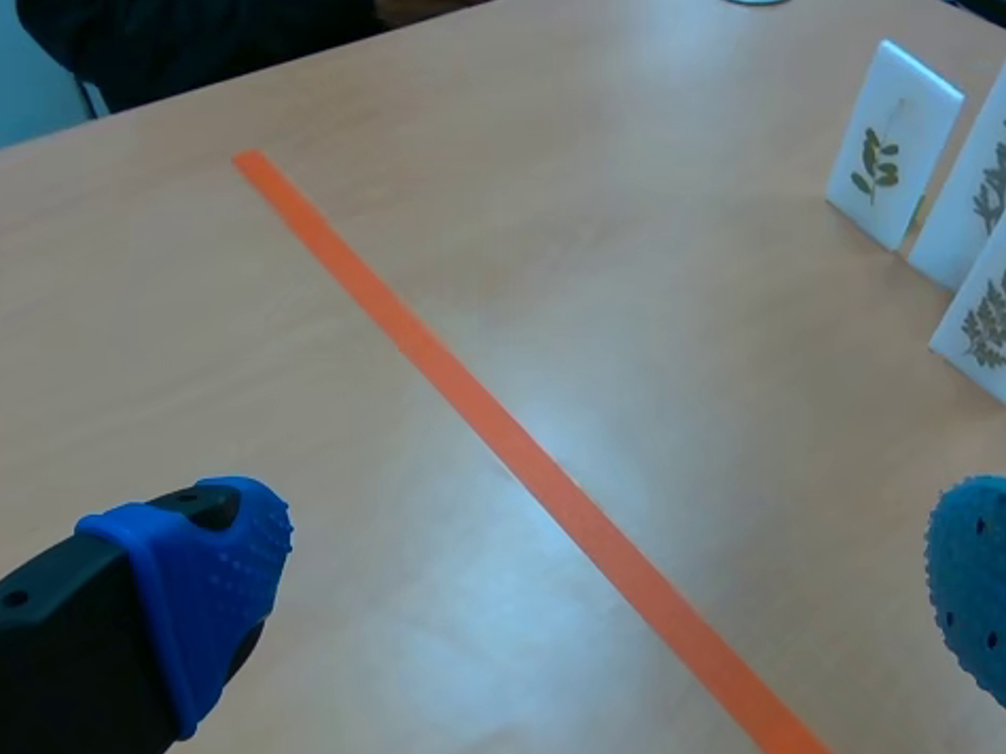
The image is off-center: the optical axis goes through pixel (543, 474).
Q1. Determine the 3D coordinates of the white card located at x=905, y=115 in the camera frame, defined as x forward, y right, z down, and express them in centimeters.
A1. (44.1, 19.4, -19.3)

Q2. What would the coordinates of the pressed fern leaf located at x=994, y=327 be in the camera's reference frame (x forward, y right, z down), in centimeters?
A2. (39.3, 21.5, -7.1)

